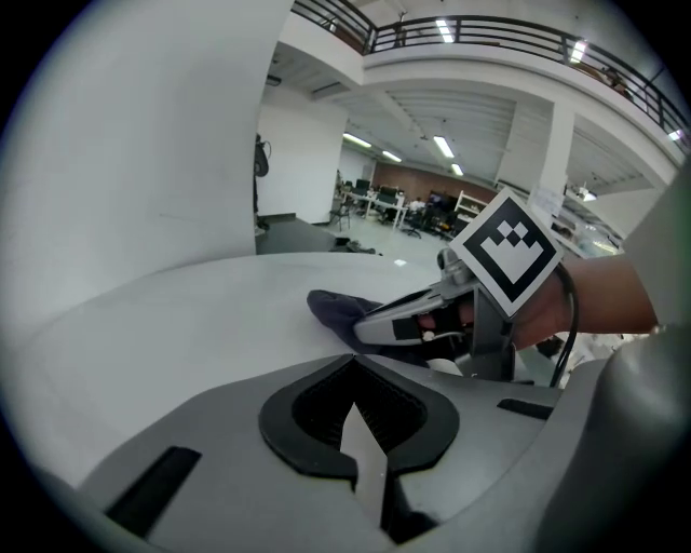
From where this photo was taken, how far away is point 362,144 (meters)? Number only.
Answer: 4.22
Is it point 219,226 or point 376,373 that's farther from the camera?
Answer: point 219,226
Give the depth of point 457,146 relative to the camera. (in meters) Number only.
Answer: 3.16
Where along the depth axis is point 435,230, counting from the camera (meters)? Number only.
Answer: 5.28
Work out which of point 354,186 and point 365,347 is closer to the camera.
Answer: point 365,347
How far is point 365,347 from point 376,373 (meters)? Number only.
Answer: 0.09
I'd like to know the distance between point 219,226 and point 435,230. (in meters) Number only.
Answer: 6.13
